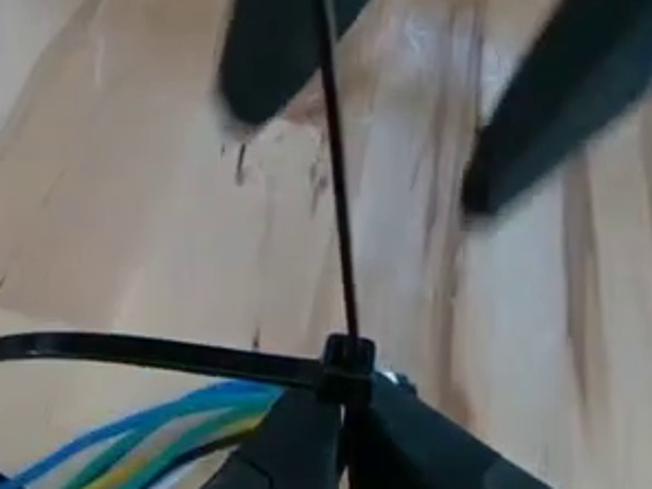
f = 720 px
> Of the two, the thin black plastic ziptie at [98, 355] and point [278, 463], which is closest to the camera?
Point [278, 463]
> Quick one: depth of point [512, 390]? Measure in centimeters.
16.9 centimeters
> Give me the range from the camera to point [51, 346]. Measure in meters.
0.152 meters
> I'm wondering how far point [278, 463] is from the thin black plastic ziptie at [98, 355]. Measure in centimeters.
9.3 centimeters
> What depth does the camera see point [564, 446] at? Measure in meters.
0.163 meters
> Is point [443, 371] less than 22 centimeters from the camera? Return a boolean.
True
